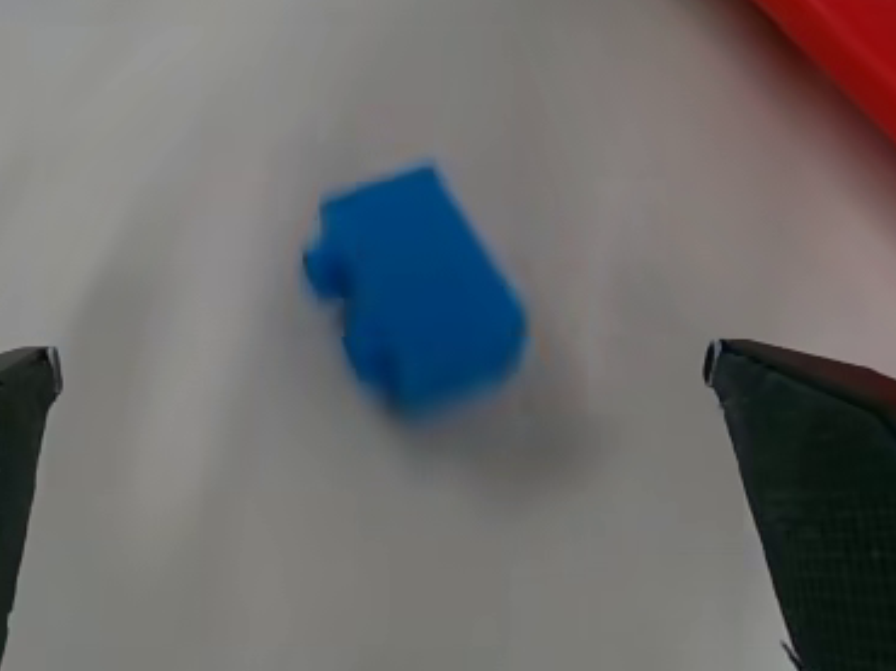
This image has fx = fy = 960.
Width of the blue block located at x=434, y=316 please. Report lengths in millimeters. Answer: 24 millimeters
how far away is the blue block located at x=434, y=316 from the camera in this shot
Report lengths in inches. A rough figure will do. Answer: 6 inches
